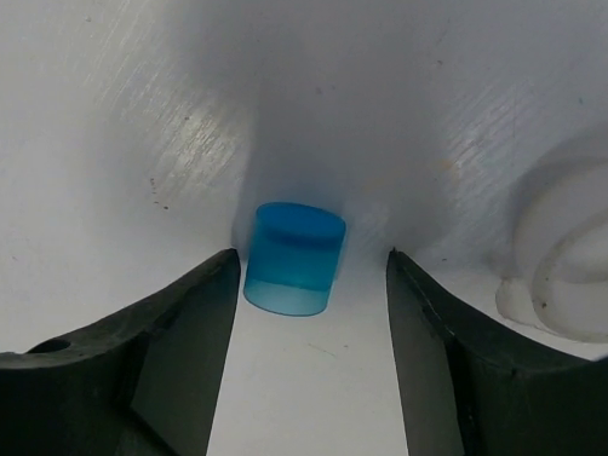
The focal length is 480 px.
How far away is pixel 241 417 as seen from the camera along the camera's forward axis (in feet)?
0.671

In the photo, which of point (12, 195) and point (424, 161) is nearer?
point (424, 161)

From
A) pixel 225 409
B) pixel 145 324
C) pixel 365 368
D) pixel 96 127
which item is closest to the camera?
pixel 145 324

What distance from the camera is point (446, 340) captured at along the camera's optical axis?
8.1cm

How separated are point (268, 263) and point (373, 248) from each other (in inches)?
1.27

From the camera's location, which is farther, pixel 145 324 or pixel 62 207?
pixel 62 207

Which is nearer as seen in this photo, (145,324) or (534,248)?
(145,324)

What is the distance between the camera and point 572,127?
0.116 m

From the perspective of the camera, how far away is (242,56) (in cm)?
11.6

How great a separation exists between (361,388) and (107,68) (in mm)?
141

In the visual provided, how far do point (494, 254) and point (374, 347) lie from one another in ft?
0.183

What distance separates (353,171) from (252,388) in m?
0.106

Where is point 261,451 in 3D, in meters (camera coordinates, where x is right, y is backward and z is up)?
(-0.019, -0.218, -0.100)

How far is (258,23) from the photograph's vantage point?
4.37 inches

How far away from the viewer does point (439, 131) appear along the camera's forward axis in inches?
4.76

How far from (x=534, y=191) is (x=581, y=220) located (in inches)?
0.57

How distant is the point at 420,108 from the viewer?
0.118m

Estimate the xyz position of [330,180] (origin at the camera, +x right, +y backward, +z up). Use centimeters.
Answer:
(0.7, -13.3, 1.3)

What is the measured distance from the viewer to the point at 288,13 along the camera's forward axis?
0.357ft

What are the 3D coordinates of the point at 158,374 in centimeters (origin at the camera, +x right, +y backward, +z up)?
(-2.6, -8.8, -2.6)

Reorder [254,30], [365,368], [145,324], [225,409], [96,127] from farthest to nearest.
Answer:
[225,409], [365,368], [96,127], [254,30], [145,324]

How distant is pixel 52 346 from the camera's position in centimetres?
8.1

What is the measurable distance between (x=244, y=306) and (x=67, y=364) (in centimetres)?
10.2
